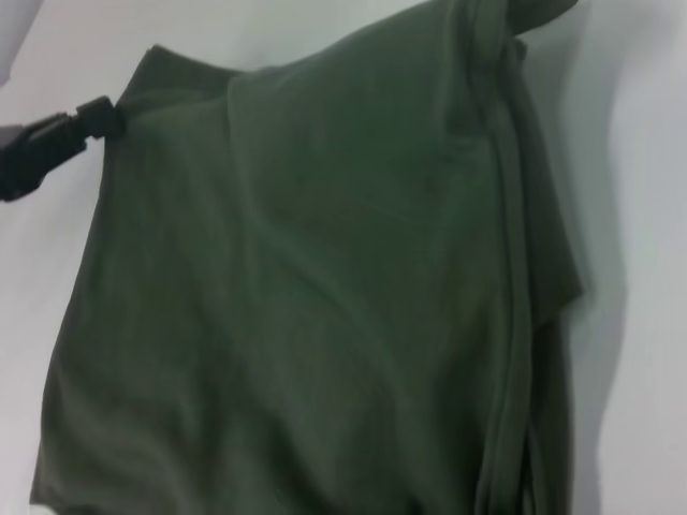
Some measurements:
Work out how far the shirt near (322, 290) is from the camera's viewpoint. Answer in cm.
Around 26.5 cm.
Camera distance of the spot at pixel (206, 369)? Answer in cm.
Around 29.5 cm.
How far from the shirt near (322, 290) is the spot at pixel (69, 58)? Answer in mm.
Around 511 mm.
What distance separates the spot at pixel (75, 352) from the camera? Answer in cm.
Around 34.1 cm.
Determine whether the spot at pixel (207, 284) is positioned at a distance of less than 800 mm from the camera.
Yes.
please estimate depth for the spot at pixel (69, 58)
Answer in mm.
Around 648 mm.
